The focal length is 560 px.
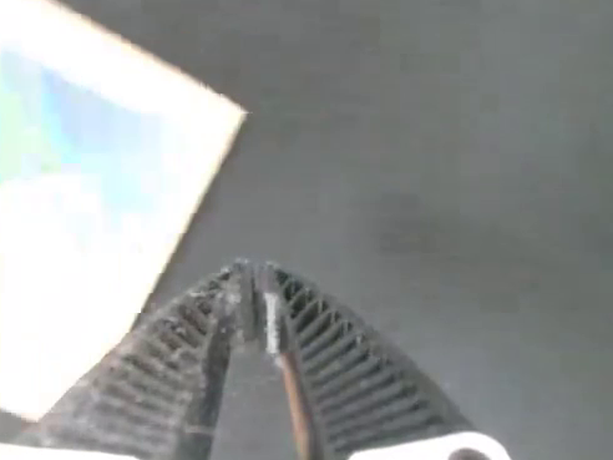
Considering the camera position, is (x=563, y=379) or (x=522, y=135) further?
(x=563, y=379)

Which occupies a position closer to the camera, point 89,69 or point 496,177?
point 89,69

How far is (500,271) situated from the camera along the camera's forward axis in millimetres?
194

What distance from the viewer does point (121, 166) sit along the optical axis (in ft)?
0.541

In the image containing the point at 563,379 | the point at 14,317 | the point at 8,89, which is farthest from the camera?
the point at 563,379

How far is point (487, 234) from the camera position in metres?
0.189

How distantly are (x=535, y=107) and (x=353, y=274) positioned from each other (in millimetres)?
78

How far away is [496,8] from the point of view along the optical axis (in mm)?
168

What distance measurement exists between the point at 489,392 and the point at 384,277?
60 mm

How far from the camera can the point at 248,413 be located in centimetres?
19.9

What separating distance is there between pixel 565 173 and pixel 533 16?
5.1 cm

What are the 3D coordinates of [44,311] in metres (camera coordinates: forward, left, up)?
(0.176, 0.081, -0.025)

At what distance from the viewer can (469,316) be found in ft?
0.647

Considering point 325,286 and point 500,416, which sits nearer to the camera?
point 325,286

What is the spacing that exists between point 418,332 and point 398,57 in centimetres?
9.2

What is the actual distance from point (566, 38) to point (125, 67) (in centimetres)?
13.2

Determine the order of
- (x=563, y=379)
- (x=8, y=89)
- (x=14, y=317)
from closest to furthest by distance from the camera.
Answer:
(x=8, y=89) → (x=14, y=317) → (x=563, y=379)

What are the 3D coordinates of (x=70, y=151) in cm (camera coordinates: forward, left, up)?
(16.2, 6.8, 2.3)

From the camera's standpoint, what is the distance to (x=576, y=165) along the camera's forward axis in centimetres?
18.5

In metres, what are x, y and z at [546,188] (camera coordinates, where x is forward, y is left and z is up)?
(0.186, -0.078, 0.013)

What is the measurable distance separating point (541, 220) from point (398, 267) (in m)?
0.050

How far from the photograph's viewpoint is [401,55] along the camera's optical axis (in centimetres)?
16.9

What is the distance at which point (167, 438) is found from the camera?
83mm
